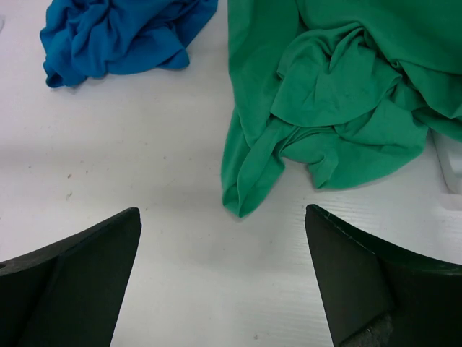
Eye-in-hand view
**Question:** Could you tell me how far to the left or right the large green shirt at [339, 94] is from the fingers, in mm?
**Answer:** 106 mm right

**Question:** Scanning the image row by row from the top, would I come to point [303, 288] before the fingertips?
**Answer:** no

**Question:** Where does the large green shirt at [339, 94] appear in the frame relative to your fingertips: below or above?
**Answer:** above

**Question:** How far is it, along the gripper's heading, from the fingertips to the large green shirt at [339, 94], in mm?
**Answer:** roughly 146 mm

